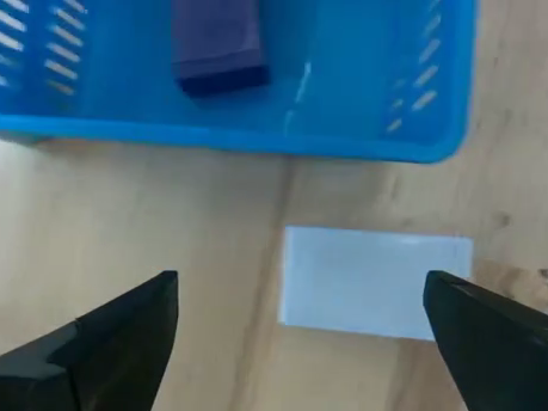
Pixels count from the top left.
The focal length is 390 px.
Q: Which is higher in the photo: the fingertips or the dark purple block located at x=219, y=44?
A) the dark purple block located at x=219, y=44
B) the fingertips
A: A)
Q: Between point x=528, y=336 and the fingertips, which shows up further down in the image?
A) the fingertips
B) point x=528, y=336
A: B)
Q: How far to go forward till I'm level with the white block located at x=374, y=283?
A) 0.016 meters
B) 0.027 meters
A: B)
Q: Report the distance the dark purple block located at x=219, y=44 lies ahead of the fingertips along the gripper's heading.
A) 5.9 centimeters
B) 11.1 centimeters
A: A)
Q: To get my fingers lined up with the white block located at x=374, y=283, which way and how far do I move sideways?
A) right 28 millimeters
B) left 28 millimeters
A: A)
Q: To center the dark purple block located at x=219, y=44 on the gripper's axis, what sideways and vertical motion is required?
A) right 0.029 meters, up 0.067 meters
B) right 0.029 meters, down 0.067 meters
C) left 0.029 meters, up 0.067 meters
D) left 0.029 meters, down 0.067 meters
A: C)
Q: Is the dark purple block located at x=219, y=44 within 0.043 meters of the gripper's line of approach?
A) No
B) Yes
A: A)
